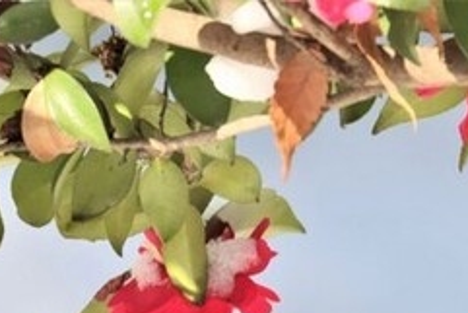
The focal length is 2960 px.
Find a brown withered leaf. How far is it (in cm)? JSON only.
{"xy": [298, 104], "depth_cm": 95.1}
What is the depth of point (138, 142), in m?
1.089
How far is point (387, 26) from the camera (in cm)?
96.6
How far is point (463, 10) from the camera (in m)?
0.934
